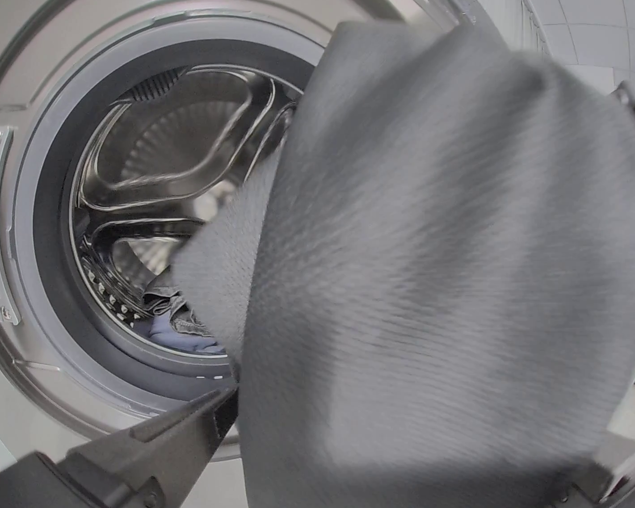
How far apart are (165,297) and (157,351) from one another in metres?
0.090

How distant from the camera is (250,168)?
40.9cm

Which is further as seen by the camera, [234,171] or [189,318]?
[234,171]

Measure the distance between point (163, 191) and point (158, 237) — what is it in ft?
0.279

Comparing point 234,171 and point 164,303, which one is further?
point 234,171

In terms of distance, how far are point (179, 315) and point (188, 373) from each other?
0.081 metres

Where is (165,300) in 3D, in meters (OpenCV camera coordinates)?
(-0.209, 0.059, 0.287)

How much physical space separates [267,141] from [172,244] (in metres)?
0.259

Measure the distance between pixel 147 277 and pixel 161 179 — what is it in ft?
0.630

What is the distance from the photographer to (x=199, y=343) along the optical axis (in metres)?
0.259

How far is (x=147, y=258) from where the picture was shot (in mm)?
397

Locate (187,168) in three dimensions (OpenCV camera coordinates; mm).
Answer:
(-221, -144, 359)

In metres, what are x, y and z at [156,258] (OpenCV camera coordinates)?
(-0.311, 0.006, 0.405)

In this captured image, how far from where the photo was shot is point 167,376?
0.194 meters

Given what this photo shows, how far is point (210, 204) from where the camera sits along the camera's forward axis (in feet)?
1.312

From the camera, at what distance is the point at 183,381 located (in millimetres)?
201

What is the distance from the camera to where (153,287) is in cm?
28.7

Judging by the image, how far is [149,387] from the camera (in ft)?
0.547

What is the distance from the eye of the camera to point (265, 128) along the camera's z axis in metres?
0.404

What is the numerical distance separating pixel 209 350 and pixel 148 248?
260mm

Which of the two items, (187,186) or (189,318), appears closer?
(189,318)
